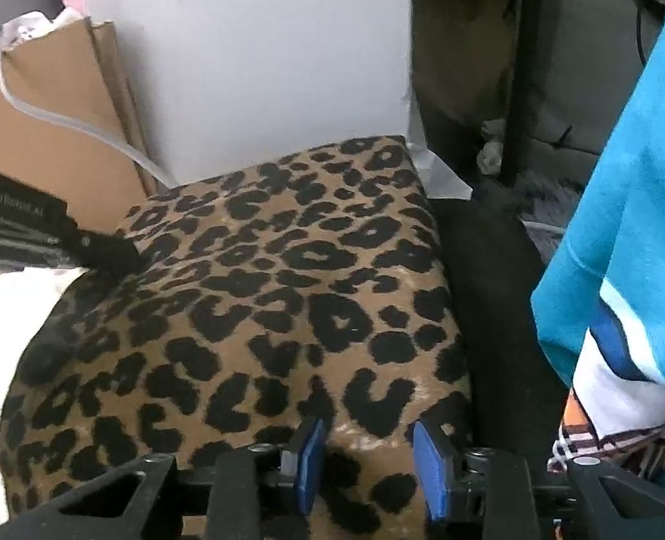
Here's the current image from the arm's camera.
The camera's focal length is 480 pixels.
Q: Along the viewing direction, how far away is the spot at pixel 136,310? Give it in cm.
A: 20.7 centimeters
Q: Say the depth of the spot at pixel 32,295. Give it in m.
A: 0.348 meters
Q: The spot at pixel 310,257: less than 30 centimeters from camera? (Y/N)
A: Y
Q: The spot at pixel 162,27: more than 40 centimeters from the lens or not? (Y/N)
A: N
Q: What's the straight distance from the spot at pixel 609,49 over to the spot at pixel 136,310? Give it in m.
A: 0.478 meters
